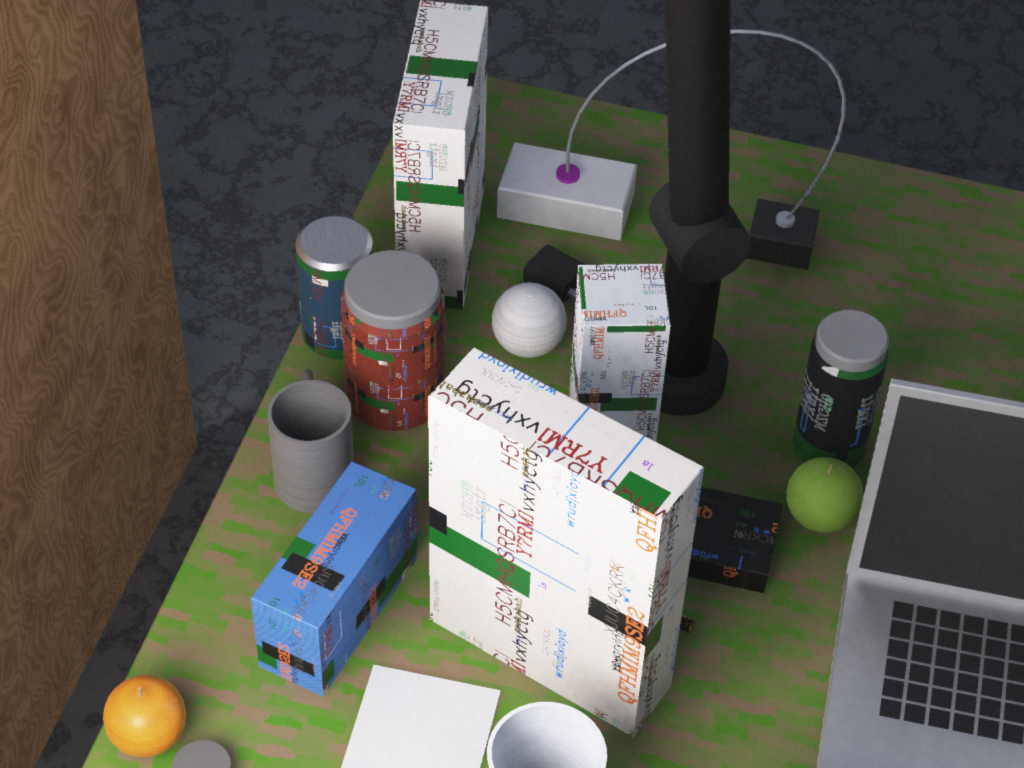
<question>Could you estimate how far the can located at <326, 278> is from the camera? No need to be exact.</question>
<answer>roughly 1.8 meters</answer>
<question>In terms of depth, which comes first from the camera: the point at <176, 259> or the box located at <558, 538>?</question>
<answer>the box located at <558, 538></answer>
<question>does the point at <222, 443> exceed 5.8 meters in distance from the camera</question>
<answer>nope</answer>
<question>How far is the point at <893, 668> from me, looking through this camera? No need to be exact.</question>
<answer>roughly 1.7 meters</answer>
<question>Which is farther away in this picture, the point at <368, 572> or the point at <974, 144>?</question>
<answer>the point at <974, 144></answer>
<question>Measure the can located at <326, 278> to the point at <974, 144>, straight line. No need to be exact.</question>
<answer>roughly 1.7 meters</answer>
<question>Can you estimate how far the box located at <558, 538> is from the point at <473, 532>? No need to be exact.</question>
<answer>roughly 0.1 meters</answer>
<question>Distance from camera: which is greater, the point at <473, 532> or the point at <791, 442>?</question>
<answer>the point at <791, 442></answer>
